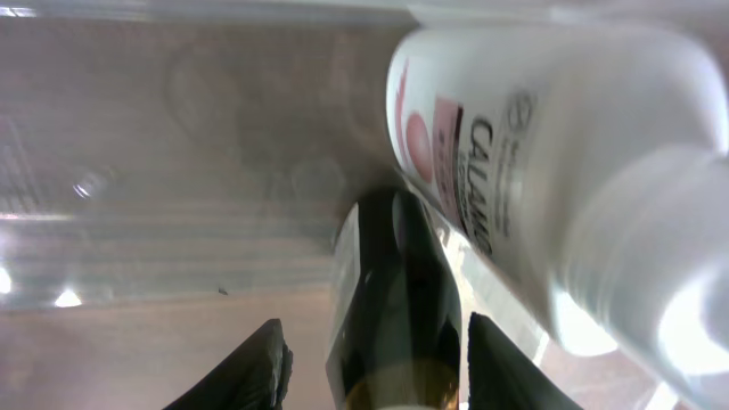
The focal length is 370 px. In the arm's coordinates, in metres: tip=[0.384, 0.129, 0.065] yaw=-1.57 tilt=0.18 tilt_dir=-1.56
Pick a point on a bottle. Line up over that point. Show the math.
Bottle: pixel (558, 126)
Spot straight below the gripper: (331, 215)
Error right in the image: about 0.025 m
Error up in the image: about 0.059 m
Image right, in the arm's axes = (cos(yaw), sin(yaw)) = (cos(-1.57), sin(-1.57)) = (0.001, -1.000)
Image up, in the arm's axes = (-sin(yaw), cos(yaw)) = (1.000, 0.001)
Move = error right * image right + error up * image up = 0.025 * (0.001, -1.000) + 0.059 * (1.000, 0.001) = (0.059, -0.025) m
Goal = tip + move = (0.384, 0.129) + (0.059, -0.025) = (0.443, 0.104) m
Distance to move = sqrt(0.059^2 + (-0.025)^2) = 0.064 m
Lined up before moving (within 0.02 m)? 0.064 >= 0.02, so no
